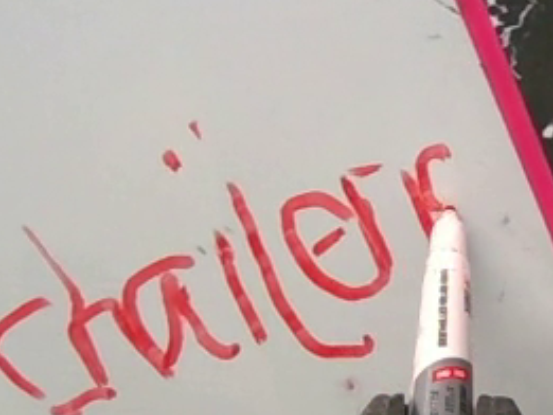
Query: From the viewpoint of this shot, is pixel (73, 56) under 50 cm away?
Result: Yes.
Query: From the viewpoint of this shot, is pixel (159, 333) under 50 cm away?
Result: Yes.
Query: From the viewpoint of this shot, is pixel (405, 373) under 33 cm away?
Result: Yes.
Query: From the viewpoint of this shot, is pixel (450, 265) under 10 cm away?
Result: No.
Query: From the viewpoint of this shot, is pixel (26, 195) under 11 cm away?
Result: No.
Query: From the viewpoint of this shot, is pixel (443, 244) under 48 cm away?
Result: Yes.
